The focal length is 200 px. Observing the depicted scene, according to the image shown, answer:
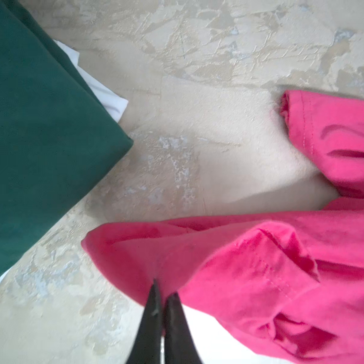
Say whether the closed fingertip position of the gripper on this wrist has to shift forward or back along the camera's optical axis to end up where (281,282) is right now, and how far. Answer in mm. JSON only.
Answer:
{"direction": "forward", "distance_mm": 68}

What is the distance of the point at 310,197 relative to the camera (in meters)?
0.22

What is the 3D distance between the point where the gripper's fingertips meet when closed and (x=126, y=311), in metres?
0.14

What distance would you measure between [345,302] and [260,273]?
0.236 feet

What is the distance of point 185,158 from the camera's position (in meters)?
0.21

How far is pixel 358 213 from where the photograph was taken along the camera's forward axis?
180 millimetres

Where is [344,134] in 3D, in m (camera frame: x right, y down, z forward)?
(0.150, -0.042, 0.204)

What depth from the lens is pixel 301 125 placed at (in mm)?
200

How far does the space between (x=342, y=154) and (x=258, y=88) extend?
98mm

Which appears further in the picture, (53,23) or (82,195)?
(53,23)

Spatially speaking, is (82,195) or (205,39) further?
(205,39)

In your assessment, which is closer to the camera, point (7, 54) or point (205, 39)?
point (7, 54)

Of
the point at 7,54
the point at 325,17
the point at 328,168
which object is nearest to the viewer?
the point at 7,54

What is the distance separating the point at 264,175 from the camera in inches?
8.42

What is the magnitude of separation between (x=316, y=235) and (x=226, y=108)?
135 mm

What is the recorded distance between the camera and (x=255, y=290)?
0.16 metres

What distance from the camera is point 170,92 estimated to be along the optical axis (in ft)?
0.69

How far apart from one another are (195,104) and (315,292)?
18.6 cm

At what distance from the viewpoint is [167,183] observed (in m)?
0.21

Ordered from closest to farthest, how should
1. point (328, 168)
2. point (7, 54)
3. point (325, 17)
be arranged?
point (7, 54), point (328, 168), point (325, 17)

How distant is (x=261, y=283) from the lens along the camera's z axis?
0.16 metres

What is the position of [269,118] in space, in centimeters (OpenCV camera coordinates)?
(8.8, -6.1, 21.6)

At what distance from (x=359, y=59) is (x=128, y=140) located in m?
0.25

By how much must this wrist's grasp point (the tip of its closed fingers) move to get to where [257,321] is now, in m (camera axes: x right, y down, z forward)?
(0.067, 0.052, 0.071)

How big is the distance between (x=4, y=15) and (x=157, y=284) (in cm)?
20.5

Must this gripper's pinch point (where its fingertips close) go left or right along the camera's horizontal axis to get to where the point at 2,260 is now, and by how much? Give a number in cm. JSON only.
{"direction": "left", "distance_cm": 12.7}

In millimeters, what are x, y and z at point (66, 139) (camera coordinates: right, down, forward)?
(-89, -30, 148)
